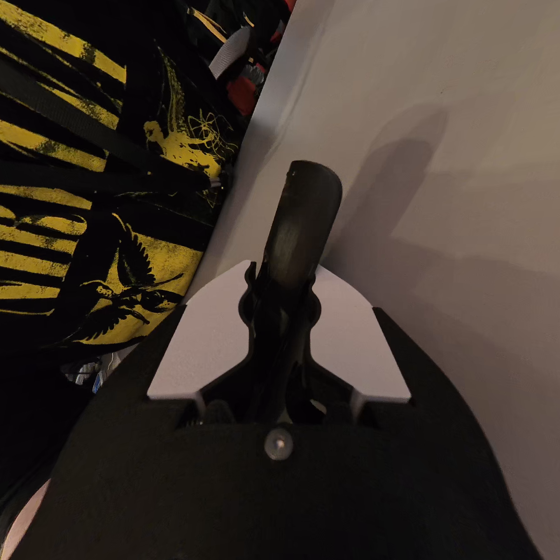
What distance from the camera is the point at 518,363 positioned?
0.271 ft

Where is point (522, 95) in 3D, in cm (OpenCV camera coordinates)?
(10.5, -8.0, 10.2)

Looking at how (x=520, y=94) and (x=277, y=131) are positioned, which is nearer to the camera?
(x=520, y=94)

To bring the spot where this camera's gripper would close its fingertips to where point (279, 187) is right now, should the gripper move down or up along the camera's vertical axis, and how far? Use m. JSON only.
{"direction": "up", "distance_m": 0.076}

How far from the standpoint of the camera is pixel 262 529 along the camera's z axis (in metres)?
0.04

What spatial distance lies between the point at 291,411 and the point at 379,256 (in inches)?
4.03

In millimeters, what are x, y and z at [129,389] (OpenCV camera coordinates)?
(-40, 29, 63)

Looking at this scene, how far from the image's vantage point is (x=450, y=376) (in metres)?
0.10

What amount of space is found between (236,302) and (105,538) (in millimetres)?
66

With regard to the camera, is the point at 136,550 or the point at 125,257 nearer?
the point at 136,550

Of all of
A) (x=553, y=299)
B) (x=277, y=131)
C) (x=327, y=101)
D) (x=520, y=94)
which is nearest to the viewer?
(x=553, y=299)

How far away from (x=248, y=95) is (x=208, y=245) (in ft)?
6.55

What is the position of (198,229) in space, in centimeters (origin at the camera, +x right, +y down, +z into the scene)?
(-9.9, -6.2, 28.6)

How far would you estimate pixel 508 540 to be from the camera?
4.1 centimetres

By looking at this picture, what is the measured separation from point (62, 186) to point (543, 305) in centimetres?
30.8

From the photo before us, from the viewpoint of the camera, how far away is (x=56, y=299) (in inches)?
8.96

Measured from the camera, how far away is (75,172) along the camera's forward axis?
0.20 metres

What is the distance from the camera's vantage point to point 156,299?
28.9 centimetres

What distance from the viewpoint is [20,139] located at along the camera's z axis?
0.17m

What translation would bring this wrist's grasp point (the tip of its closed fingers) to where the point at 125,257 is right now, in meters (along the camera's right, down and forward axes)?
(-0.163, -0.015, 0.103)

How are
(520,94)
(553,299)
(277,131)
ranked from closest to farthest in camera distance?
(553,299), (520,94), (277,131)

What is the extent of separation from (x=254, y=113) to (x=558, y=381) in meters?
0.35

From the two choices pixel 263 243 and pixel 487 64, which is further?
pixel 263 243

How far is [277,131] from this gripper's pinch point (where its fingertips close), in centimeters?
17.7

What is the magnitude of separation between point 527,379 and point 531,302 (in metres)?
0.03

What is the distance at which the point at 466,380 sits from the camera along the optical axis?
0.09 metres

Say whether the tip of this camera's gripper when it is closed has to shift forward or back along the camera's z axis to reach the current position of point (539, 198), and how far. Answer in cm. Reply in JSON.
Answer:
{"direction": "back", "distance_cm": 5.4}
